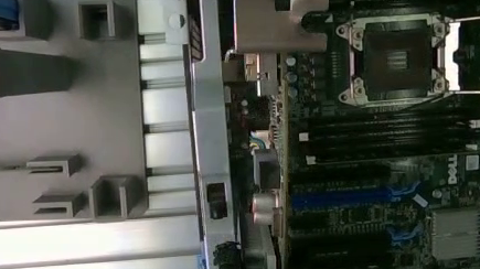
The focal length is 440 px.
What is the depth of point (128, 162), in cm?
39.3
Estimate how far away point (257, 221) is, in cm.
15.6
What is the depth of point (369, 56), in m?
0.368
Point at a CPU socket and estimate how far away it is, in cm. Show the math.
Position in the image: (397, 52)
Endpoints: (350, 60), (443, 57)
Size in the image = √((443 − 350)² + (60 − 57)²) = 93 px
True size ≈ 7.9 cm
Depth = focal length × true size ÷ size in the image = 440 × 7.9 ÷ 93 = 37.4 cm
